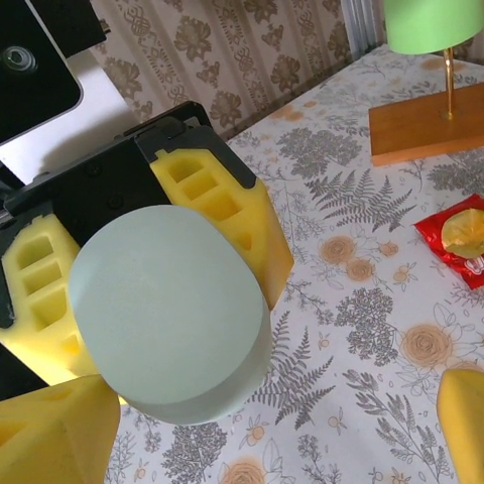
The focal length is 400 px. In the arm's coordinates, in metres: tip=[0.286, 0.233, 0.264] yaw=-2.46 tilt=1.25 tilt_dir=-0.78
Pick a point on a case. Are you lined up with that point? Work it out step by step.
Case: at (164, 308)
Where the gripper would land if it went straight down: (279, 391)
Offset right in the image: about -0.018 m
Offset up in the image: about 0.011 m
Image right, in the arm's axes = (cos(yaw), sin(yaw)) = (cos(-2.46), sin(-2.46)) = (-0.777, -0.630)
Image up, in the arm's axes = (-sin(yaw), cos(yaw)) = (0.630, -0.777)
Move = offset right * image right + offset up * image up = -0.018 * (-0.777, -0.630) + 0.011 * (0.630, -0.777) = (0.021, 0.003) m
New position = tip + move = (0.286, 0.233) + (0.021, 0.003) = (0.307, 0.236) m
Length of the move = sqrt(0.021^2 + 0.003^2) = 0.021 m
Lined up (within 0.02 m)? 0.021 >= 0.02, so no
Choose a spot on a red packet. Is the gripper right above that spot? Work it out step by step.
Red packet: at (479, 237)
Where the gripper would land if it went straight down: (279, 391)
Offset right in the image: about 0.137 m
Offset up in the image: about 0.231 m
Image right, in the arm's axes = (cos(yaw), sin(yaw)) = (cos(-2.46), sin(-2.46)) = (-0.777, -0.630)
Image up, in the arm's axes = (-sin(yaw), cos(yaw)) = (0.630, -0.777)
Move = offset right * image right + offset up * image up = 0.137 * (-0.777, -0.630) + 0.231 * (0.630, -0.777) = (0.039, -0.266) m
New position = tip + move = (0.286, 0.233) + (0.039, -0.266) = (0.325, -0.033) m
Length of the move = sqrt(0.039^2 + (-0.266)^2) = 0.269 m
Lined up (within 0.02 m)? 0.269 >= 0.02, so no
